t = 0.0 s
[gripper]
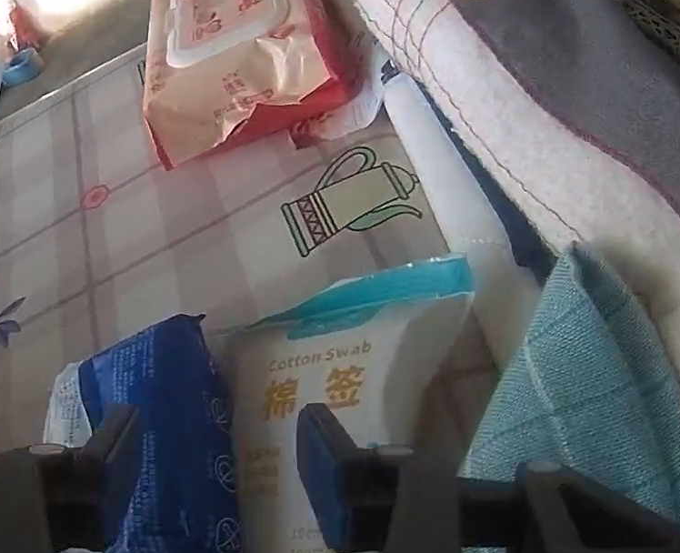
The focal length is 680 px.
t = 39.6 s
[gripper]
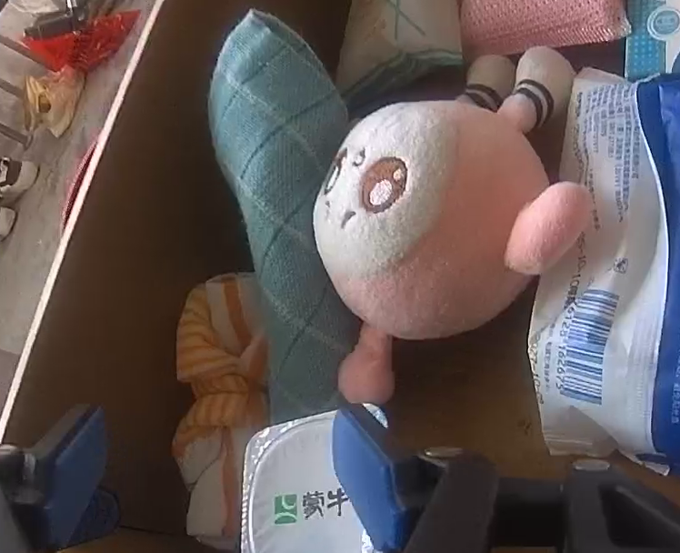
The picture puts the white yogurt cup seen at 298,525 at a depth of 229 mm.
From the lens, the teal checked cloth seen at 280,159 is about 280 mm away.
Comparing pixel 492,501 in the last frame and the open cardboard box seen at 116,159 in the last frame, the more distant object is the open cardboard box seen at 116,159 in the last frame.
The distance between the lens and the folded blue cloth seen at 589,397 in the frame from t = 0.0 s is 189 mm.
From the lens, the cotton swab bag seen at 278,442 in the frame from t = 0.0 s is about 240 mm away.
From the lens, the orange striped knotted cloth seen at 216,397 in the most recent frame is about 318 mm away.
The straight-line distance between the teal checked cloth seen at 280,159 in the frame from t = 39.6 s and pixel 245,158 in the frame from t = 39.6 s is 17 mm.
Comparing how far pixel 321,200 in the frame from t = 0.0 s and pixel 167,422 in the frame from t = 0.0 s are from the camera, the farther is pixel 321,200 in the frame from t = 0.0 s.
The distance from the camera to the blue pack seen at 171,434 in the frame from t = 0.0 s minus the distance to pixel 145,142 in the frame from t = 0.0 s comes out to -194 mm.
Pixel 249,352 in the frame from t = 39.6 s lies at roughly 314 mm from the camera.
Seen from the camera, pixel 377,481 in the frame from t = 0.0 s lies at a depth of 94 mm.
